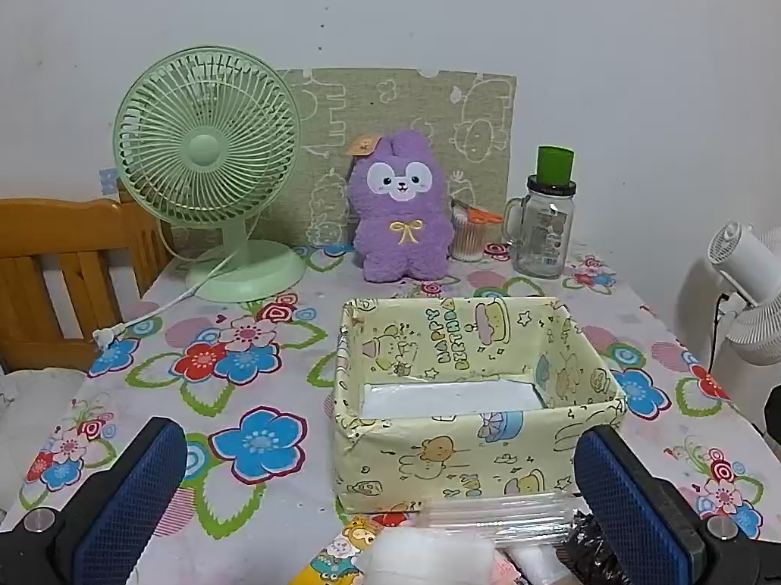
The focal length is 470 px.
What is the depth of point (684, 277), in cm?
83.2
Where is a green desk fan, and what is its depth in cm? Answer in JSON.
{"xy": [211, 168], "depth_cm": 46.7}
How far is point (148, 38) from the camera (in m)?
0.581
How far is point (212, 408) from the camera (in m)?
0.410
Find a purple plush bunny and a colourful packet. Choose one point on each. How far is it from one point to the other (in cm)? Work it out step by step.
Purple plush bunny: pixel (400, 217), depth: about 62.1 cm
Colourful packet: pixel (332, 574), depth: about 24.5 cm
Difference in the image plane: about 27.5 cm
Depth difference = 62.1 - 24.5 = 37.6 cm
Straight-line distance = sqrt(difference in the image plane^2 + depth difference^2) = sqrt(27.5^2 + 37.6^2) = 46.6 cm
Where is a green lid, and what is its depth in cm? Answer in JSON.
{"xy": [554, 165], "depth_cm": 59.2}
